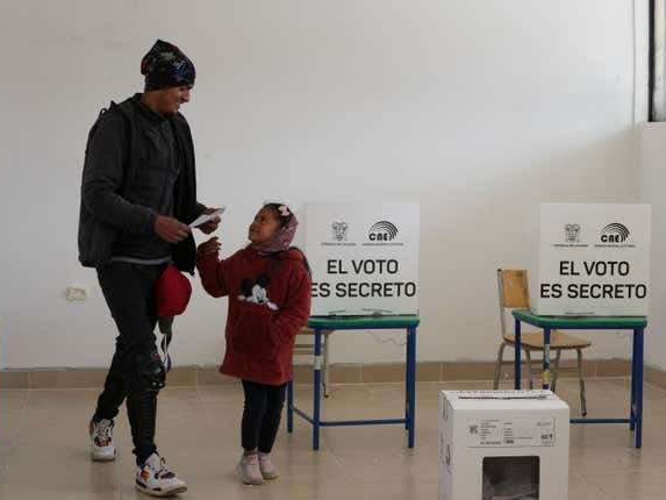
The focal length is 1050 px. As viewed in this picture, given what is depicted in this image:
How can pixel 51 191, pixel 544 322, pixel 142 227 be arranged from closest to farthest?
pixel 142 227
pixel 544 322
pixel 51 191

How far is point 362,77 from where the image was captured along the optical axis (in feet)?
19.9

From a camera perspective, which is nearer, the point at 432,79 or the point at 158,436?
the point at 158,436

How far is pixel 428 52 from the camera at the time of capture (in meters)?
6.12

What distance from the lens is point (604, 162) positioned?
638 cm

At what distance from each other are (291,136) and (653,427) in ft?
8.29

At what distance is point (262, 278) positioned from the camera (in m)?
4.06

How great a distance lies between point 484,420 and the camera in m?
3.58

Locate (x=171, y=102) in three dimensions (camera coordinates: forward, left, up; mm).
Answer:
(3885, 600, 546)

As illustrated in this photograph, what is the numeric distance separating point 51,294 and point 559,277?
112 inches

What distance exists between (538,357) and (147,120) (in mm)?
3457

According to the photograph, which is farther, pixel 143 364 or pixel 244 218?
pixel 244 218

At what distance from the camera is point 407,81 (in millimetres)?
6115

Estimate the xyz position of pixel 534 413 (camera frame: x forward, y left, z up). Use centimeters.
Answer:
(362, -69, -56)

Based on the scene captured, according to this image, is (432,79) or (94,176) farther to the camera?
(432,79)

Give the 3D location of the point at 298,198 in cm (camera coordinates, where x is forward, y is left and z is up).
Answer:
(606, 20, 30)

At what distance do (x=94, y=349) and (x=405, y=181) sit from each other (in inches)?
79.9

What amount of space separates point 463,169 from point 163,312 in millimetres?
2786

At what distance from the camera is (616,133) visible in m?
6.38

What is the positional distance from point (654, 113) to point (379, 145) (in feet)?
5.66

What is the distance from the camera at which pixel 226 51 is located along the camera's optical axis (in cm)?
590

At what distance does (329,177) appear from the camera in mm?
6082

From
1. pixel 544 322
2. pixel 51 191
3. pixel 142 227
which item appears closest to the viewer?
pixel 142 227
